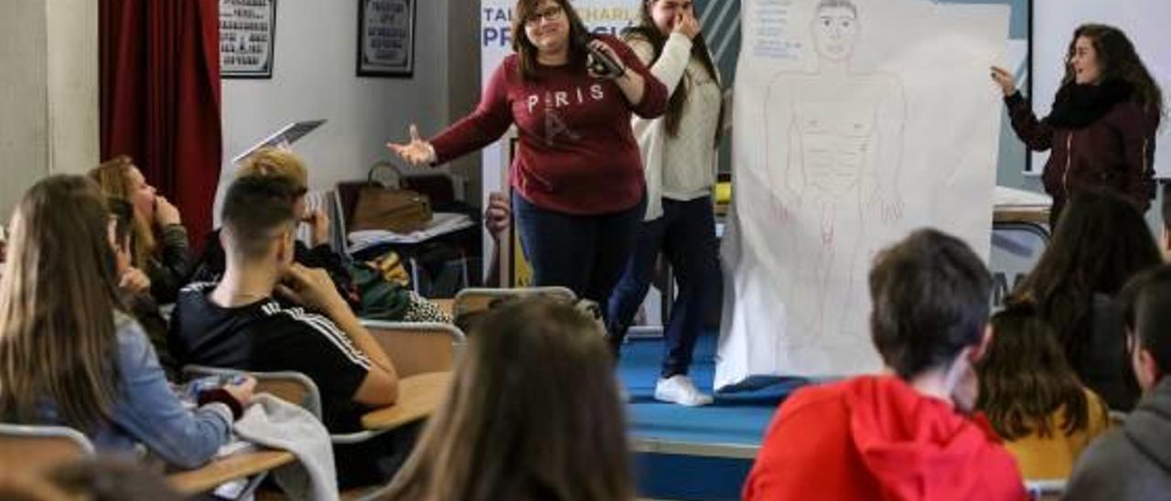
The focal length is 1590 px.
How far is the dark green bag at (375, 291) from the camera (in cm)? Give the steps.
Opposite edges: (347, 267), (409, 305)
Actual size ≈ 19.2 cm
Apparent size = √((409 − 347)² + (305 − 267)²) = 73 px
Depth = focal length × actual size ÷ apparent size = 1590 × 19.2 ÷ 73 = 418.2 cm
